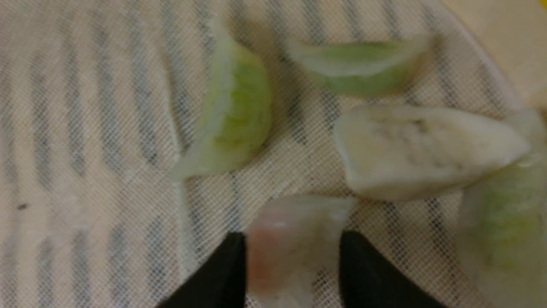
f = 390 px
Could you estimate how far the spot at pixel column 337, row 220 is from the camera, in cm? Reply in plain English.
The estimated depth of the spot at pixel column 337, row 220 from the camera is 12.0 cm.

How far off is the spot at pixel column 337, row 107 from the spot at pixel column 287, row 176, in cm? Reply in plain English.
A string stretched from the spot at pixel column 287, row 176 to the spot at pixel column 337, row 107 would measure 2.9 cm.

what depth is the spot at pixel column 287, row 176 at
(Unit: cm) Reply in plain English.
Seen from the camera, the spot at pixel column 287, row 176 lies at a depth of 13.2 cm.

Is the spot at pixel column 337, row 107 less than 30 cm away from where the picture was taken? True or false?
True.

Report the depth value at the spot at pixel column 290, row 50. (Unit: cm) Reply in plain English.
The camera sees the spot at pixel column 290, row 50 at a depth of 13.7 cm.

